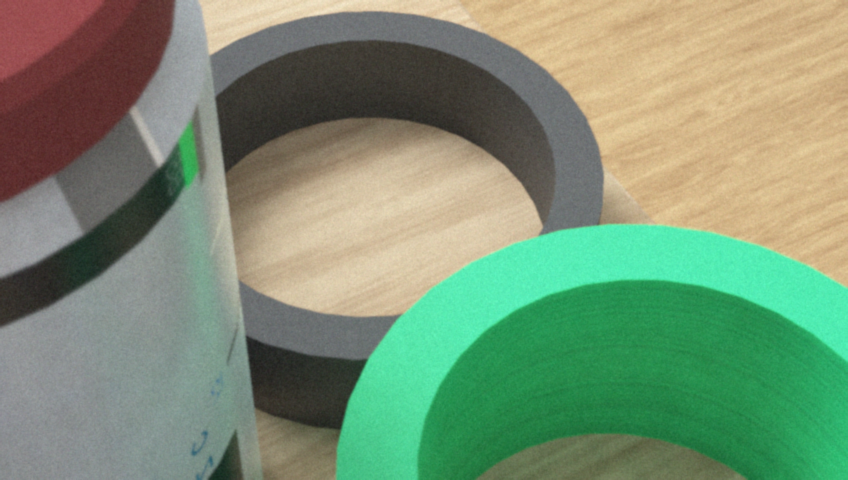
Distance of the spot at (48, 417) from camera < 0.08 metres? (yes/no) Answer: no
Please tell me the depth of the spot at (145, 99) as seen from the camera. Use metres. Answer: 0.157
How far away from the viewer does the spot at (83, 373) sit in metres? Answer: 0.164
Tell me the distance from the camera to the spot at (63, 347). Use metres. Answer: 0.159
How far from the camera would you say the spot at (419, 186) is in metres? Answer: 0.317
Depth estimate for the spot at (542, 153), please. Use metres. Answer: 0.300
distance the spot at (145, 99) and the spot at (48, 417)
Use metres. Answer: 0.039
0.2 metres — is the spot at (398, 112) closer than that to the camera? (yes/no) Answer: no
